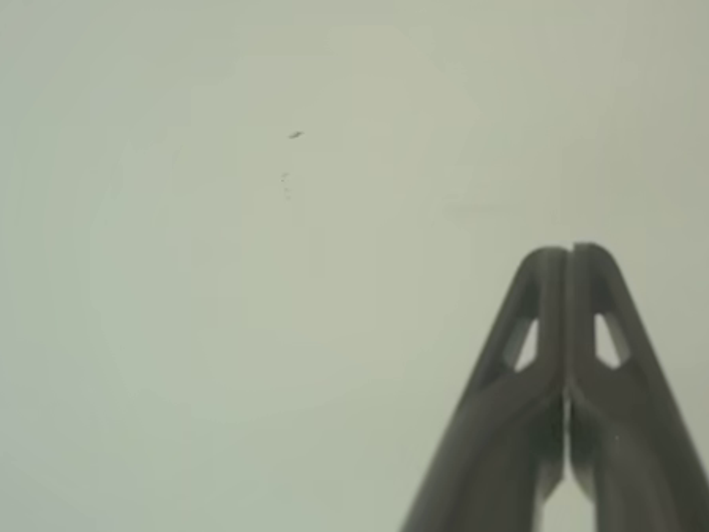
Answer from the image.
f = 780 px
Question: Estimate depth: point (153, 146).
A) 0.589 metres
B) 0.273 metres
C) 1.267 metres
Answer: A) 0.589 metres

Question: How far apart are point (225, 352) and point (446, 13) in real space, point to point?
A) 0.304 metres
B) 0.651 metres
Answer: A) 0.304 metres

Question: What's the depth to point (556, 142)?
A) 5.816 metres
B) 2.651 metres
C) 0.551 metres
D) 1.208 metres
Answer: C) 0.551 metres

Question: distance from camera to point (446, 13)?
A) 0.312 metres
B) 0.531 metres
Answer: B) 0.531 metres

